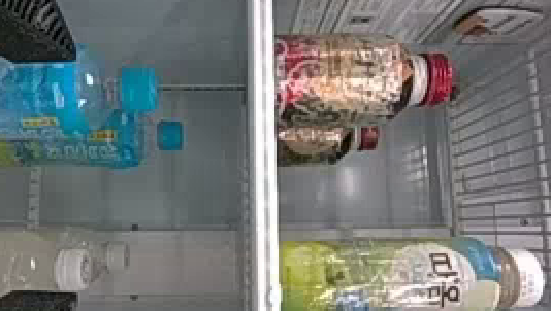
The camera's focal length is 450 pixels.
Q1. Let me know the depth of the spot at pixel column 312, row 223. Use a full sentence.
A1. The distance from the camera to the spot at pixel column 312, row 223 is 62.1 centimetres.

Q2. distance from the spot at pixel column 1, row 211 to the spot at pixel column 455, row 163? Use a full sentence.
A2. The vector from the spot at pixel column 1, row 211 to the spot at pixel column 455, row 163 has a length of 57.8 centimetres.

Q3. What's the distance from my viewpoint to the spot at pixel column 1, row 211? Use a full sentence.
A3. From the viewpoint of this photo, the spot at pixel column 1, row 211 is 49.5 centimetres away.

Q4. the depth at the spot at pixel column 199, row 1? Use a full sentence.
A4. The estimated depth of the spot at pixel column 199, row 1 from the camera is 37.9 centimetres.

